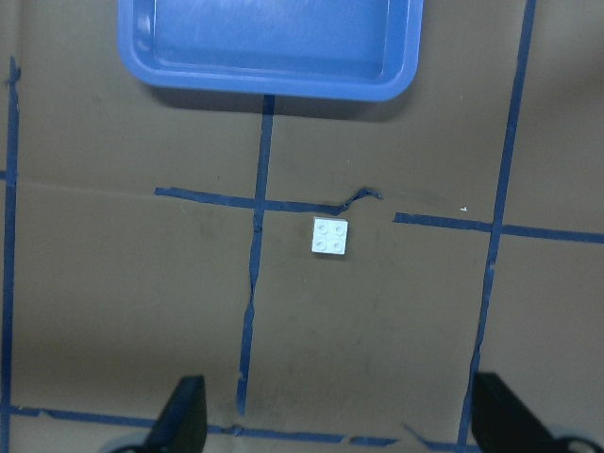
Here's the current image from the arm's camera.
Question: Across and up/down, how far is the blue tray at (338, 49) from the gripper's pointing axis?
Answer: right by 2cm and up by 20cm

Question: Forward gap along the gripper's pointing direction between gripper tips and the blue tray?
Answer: 27cm

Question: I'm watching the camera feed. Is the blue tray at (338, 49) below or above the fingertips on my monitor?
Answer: above

